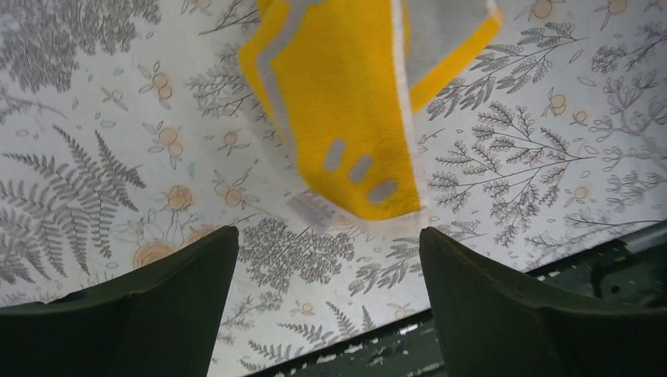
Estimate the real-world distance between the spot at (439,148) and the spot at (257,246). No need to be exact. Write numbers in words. Fifteen centimetres
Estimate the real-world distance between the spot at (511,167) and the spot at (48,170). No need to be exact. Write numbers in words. Thirty-three centimetres
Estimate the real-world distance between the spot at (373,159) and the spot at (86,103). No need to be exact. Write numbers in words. Twenty centimetres
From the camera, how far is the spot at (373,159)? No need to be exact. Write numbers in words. Twenty-one centimetres
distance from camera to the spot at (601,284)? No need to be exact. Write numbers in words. Twenty-five centimetres
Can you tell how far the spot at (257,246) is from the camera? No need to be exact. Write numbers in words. Twenty-five centimetres
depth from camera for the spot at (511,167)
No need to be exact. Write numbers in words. Twenty-four centimetres
